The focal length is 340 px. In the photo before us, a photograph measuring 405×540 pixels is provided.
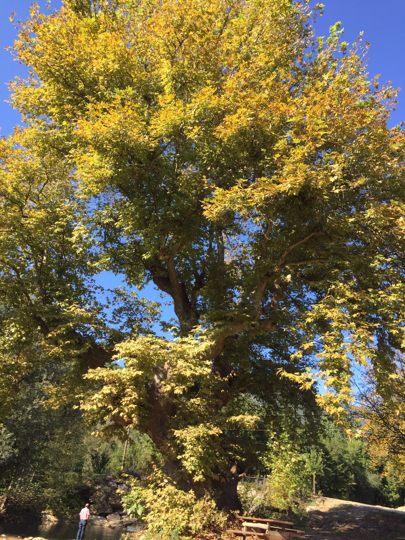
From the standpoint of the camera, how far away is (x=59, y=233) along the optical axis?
12.1 m

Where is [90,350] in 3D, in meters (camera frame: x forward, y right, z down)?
(11.23, -3.70, 2.65)

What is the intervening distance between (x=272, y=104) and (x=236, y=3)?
7.03 m

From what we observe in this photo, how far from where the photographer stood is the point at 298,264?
35.4ft

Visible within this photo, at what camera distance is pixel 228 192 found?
8.60m

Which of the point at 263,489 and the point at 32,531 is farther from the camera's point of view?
the point at 263,489

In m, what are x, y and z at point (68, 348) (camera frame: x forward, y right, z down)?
(10.53, -4.14, 2.41)

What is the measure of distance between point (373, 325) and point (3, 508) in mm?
21211

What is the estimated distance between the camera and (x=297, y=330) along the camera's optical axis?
902 cm

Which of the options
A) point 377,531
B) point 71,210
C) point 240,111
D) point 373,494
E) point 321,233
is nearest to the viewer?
point 240,111

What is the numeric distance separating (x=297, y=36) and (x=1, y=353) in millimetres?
16028

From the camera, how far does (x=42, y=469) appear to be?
66.7ft

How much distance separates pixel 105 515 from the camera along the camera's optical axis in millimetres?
24328

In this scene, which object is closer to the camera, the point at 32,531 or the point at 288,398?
the point at 288,398

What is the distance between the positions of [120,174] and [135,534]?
9.77 meters

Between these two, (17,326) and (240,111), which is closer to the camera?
(240,111)

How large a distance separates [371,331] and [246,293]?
4.19m

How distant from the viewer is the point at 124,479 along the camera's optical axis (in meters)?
9.55

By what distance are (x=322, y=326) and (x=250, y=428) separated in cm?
408

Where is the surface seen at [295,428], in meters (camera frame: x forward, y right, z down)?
(11.47, 3.14, 5.33)

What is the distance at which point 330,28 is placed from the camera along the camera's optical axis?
11.0 m

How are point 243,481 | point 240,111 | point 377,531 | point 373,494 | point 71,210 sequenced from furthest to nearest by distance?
1. point 373,494
2. point 243,481
3. point 377,531
4. point 71,210
5. point 240,111

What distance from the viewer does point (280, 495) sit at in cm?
1552
